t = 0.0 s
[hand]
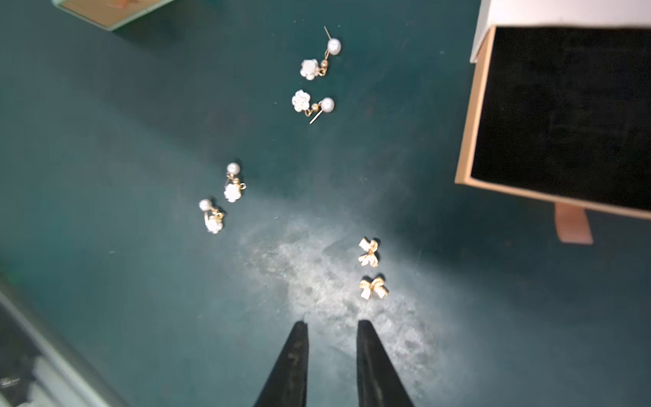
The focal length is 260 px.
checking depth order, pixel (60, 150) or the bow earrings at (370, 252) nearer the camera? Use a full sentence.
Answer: In the comparison between pixel (60, 150) and the bow earrings at (370, 252), the closer to the camera is the bow earrings at (370, 252).
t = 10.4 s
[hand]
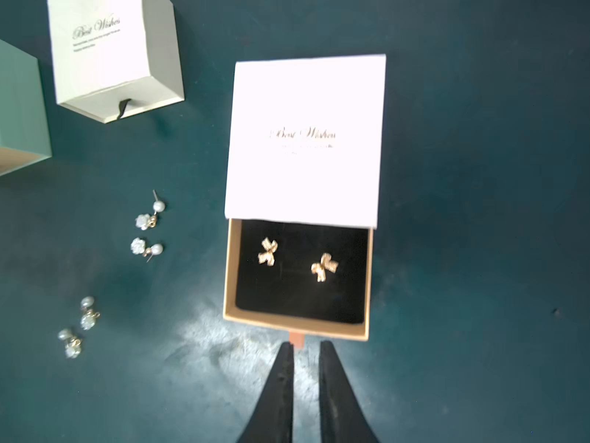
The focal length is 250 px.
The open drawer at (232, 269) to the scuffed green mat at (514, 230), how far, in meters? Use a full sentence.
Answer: A straight line from the open drawer at (232, 269) to the scuffed green mat at (514, 230) would be 0.19 metres long.
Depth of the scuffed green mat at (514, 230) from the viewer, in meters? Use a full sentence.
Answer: From the lens, the scuffed green mat at (514, 230) is about 0.16 metres away.
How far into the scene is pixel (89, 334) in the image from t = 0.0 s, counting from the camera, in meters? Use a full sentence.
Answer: Measured from the camera, pixel (89, 334) in the image from t = 0.0 s is 0.25 metres away.
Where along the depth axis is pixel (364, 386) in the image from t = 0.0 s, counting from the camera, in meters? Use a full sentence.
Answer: From the lens, pixel (364, 386) in the image from t = 0.0 s is about 0.07 metres away.
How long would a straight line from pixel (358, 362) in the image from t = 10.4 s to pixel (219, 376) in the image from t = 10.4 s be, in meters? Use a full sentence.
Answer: Measured in 3D, the distance from pixel (358, 362) in the image from t = 10.4 s to pixel (219, 376) in the image from t = 10.4 s is 0.11 metres.
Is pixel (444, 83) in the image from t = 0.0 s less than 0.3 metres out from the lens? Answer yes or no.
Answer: yes
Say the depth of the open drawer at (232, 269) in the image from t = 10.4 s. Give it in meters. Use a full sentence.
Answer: Measured from the camera, the open drawer at (232, 269) in the image from t = 10.4 s is 0.17 metres away.
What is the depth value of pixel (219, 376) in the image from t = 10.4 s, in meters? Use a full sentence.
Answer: The distance from the camera to pixel (219, 376) in the image from t = 10.4 s is 0.19 metres.
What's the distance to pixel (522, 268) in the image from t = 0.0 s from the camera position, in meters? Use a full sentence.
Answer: The distance from the camera to pixel (522, 268) in the image from t = 0.0 s is 0.13 metres.
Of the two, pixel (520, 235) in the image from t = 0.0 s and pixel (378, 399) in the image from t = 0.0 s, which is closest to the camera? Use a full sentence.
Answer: Of pixel (520, 235) in the image from t = 0.0 s and pixel (378, 399) in the image from t = 0.0 s, the camera is closer to pixel (378, 399) in the image from t = 0.0 s.
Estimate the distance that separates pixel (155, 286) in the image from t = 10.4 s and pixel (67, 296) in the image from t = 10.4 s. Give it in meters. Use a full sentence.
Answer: The real-world distance between pixel (155, 286) in the image from t = 10.4 s and pixel (67, 296) in the image from t = 10.4 s is approximately 0.09 metres.
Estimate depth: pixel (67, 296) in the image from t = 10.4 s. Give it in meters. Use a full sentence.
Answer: The z-distance from the camera to pixel (67, 296) in the image from t = 10.4 s is 0.22 metres.
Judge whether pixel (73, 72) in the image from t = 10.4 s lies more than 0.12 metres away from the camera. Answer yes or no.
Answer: yes
